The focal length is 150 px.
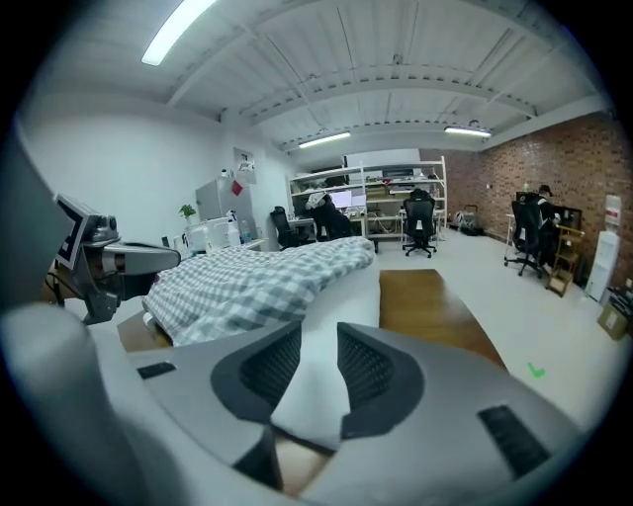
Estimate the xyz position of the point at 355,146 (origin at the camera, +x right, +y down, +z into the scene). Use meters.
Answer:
(0.973, -2.783, 3.373)

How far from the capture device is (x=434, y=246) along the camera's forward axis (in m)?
2.44

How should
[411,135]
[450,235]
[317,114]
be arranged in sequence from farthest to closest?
[450,235]
[411,135]
[317,114]

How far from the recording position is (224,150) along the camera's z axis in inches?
71.40

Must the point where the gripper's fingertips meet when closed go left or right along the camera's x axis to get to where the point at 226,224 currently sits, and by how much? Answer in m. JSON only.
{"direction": "left", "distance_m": 0.763}

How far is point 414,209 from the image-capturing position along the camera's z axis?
84.75 inches

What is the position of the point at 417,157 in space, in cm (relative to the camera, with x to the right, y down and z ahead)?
(372.1, -355.8, 440.4)

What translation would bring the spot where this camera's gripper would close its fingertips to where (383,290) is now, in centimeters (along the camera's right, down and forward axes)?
(19.3, 5.5, 29.4)

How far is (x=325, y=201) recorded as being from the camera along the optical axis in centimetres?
216.7

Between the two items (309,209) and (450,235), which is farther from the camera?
(450,235)

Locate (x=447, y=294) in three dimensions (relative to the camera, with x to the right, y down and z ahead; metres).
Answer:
(0.349, 0.113, 0.320)

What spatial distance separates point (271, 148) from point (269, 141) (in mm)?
174

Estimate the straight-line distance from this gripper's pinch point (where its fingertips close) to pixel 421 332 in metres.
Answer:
0.27

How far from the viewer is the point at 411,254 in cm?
245.1

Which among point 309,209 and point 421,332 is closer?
point 421,332

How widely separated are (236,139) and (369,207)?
3.12m

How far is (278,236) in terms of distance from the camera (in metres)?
2.88

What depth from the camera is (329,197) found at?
7.229 feet

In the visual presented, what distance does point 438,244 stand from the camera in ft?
8.90

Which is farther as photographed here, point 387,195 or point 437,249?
point 387,195

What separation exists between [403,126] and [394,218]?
87.02 inches

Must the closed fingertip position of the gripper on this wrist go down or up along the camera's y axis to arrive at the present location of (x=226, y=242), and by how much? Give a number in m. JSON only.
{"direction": "up", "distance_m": 0.134}

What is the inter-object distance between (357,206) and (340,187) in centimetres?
81.5

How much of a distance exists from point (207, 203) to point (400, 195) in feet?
11.78

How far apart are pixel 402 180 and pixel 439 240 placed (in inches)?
65.97

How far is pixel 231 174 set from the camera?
185.2 centimetres

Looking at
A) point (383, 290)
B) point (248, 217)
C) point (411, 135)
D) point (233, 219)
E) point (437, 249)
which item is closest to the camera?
point (383, 290)
